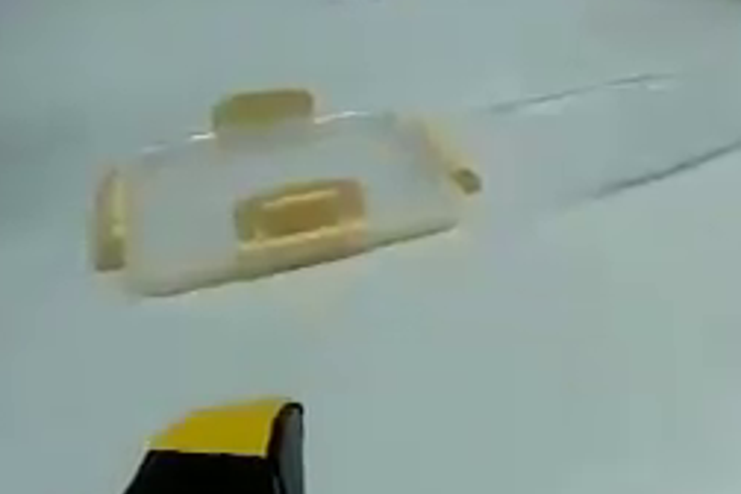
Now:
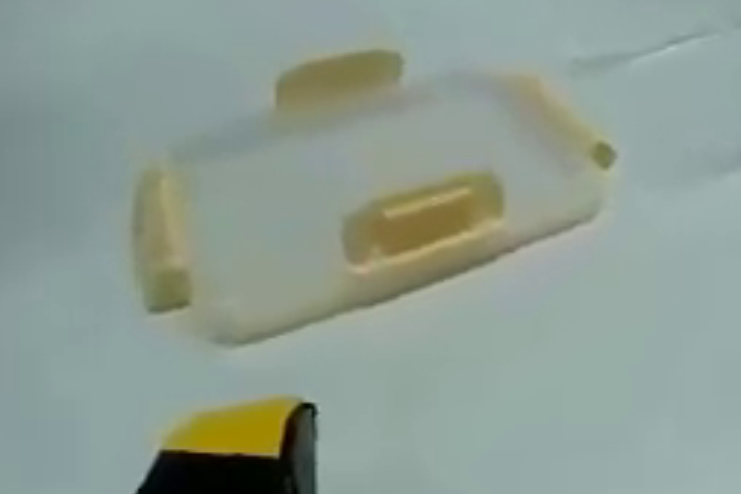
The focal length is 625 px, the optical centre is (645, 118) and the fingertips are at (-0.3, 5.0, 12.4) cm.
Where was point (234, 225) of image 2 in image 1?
[168, 215]
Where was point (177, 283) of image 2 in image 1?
[117, 251]
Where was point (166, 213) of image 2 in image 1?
[116, 201]
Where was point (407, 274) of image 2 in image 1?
[284, 256]
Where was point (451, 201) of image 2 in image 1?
[315, 199]
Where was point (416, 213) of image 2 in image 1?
[286, 206]
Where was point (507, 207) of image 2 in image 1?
[367, 211]
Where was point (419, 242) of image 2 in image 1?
[291, 231]
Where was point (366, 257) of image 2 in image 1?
[250, 238]
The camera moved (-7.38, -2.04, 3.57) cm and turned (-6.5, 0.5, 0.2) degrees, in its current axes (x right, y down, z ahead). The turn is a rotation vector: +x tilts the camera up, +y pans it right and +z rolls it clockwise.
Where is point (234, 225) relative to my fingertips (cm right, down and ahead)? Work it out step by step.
Match in image 1: (168, 215)
Lens distortion: too large to triangulate
Depth ≈ 20.0 cm
Right of the camera ≈ -15.8 cm
Down from the camera ≈ 4.1 cm
Offset = (right, down, depth) - fingertips = (-15.8, 4.1, 20.0) - (-0.3, 5.0, 12.4) = (-15.5, -0.9, 7.6) cm
If I closed now, would that point be between the fingertips? no
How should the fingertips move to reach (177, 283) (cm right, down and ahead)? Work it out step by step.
Match in image 1: (117, 251)
Lens distortion: too large to triangulate
Depth ≈ 16.0 cm
Right of the camera ≈ -15.7 cm
Down from the camera ≈ 5.5 cm
Offset = (right, down, depth) - fingertips = (-15.7, 5.5, 16.0) - (-0.3, 5.0, 12.4) = (-15.4, 0.5, 3.6) cm
If I closed now, would that point be between the fingertips? no
